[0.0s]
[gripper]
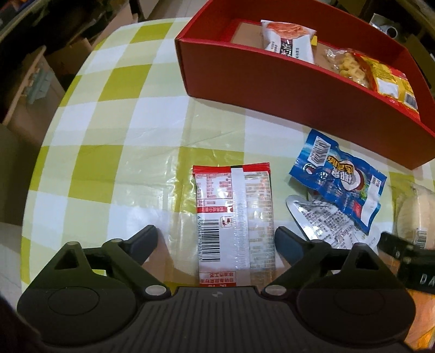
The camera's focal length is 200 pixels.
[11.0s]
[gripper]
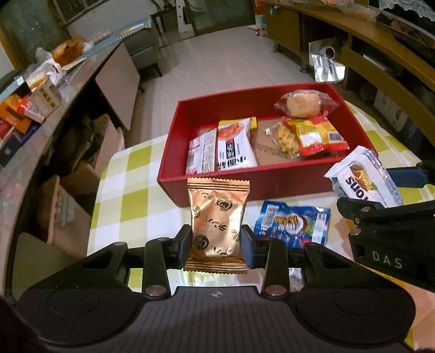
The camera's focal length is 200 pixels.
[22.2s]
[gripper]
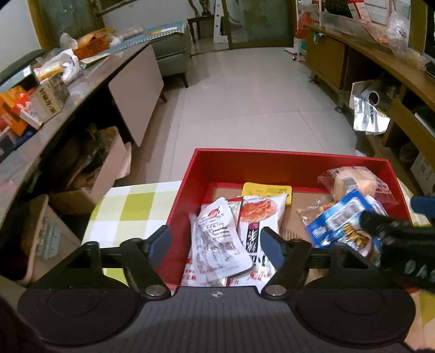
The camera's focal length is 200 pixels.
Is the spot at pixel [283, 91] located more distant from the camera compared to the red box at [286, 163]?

Yes.

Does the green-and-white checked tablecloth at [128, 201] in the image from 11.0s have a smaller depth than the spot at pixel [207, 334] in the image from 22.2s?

No.

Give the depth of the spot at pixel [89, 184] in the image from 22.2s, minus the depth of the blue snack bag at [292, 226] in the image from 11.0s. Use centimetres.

28.3 cm.

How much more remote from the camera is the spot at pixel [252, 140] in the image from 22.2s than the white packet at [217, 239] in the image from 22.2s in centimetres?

58.7 cm.

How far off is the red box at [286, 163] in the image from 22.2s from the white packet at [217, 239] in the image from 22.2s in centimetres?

13.5 cm.

